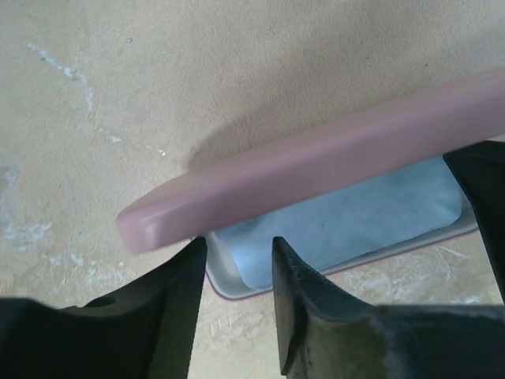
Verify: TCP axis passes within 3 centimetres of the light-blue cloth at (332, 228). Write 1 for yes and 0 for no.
0

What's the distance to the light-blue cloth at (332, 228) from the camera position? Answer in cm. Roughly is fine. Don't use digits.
Eighteen centimetres

